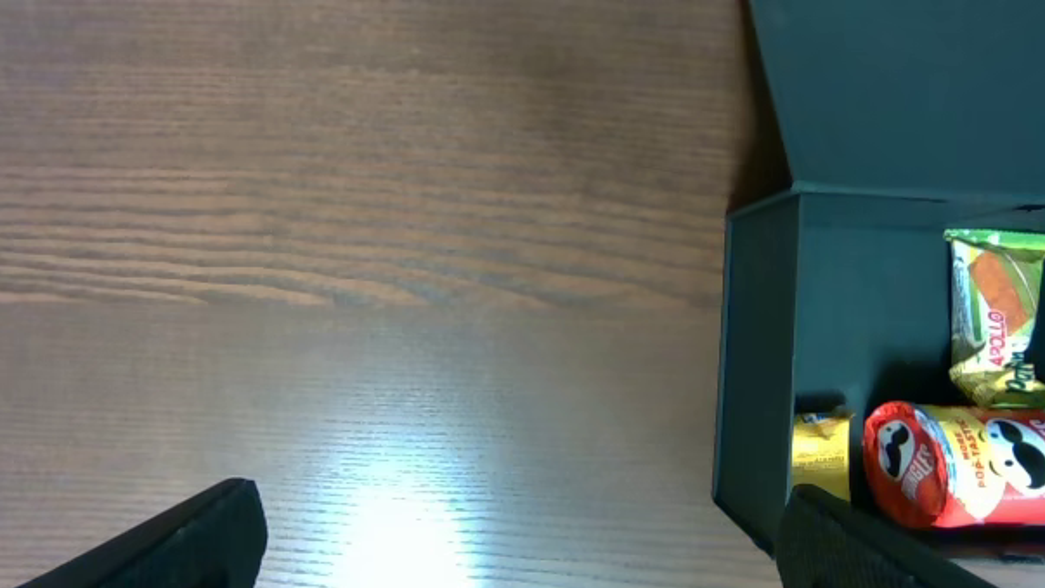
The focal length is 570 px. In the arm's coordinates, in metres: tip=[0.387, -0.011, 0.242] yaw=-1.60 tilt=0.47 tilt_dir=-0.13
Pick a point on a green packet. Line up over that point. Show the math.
Green packet: at (995, 257)
Spot straight below the gripper: (494, 371)
Error right in the picture ≈ 0.300 m
Error up in the picture ≈ 0.072 m
Picture right, in the arm's axes = (cos(yaw), sin(yaw)) = (cos(-1.60), sin(-1.60)) = (-0.029, -1.000)
Picture up, in the arm's axes = (-sin(yaw), cos(yaw)) = (1.000, -0.029)
Move = error right * picture right + error up * picture up = 0.300 * (-0.029, -1.000) + 0.072 * (1.000, -0.029) = (0.063, -0.302) m
Target = tip + move = (0.387, -0.011) + (0.063, -0.302) = (0.450, -0.313) m
Length of the move = sqrt(0.063^2 + (-0.302)^2) = 0.309 m
Lined up to begin with (within 0.02 m)? 0.309 >= 0.02, so no
